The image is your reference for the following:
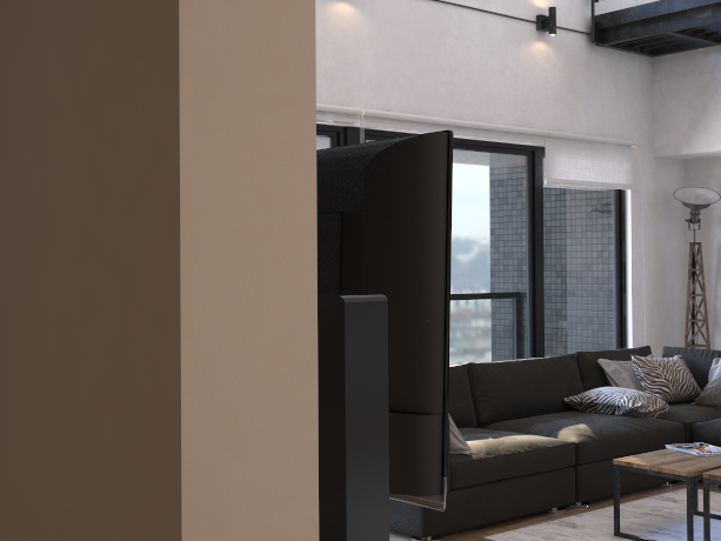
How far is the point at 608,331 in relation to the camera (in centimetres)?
760

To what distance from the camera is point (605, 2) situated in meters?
7.46

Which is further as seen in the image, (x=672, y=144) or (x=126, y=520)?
(x=672, y=144)

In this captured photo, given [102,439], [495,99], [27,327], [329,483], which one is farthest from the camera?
[495,99]

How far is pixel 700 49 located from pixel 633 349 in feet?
7.49

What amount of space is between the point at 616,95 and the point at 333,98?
2621 mm

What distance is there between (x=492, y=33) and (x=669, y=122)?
1808mm

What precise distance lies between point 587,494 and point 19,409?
4708 mm

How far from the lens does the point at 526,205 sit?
23.1ft

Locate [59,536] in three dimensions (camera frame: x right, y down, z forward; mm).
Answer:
(-271, 239, 939)

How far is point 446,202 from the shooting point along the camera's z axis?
209 cm

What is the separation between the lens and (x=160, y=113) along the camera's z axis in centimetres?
79

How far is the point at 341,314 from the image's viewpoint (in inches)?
53.1

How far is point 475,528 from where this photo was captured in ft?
16.3

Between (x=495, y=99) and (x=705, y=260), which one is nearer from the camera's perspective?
(x=495, y=99)

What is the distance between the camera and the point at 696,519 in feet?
16.7

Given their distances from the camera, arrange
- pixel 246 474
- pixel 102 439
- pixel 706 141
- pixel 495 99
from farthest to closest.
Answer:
pixel 706 141 > pixel 495 99 > pixel 102 439 > pixel 246 474

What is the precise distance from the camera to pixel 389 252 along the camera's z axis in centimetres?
212

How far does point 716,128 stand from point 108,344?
283 inches

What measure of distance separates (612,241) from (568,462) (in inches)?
109

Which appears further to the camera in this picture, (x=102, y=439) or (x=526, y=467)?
(x=526, y=467)

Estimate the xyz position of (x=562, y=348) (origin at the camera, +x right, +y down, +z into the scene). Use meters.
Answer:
(1.41, 0.54, 7.28)

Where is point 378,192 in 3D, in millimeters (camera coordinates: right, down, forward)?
(36, -161, 2144)
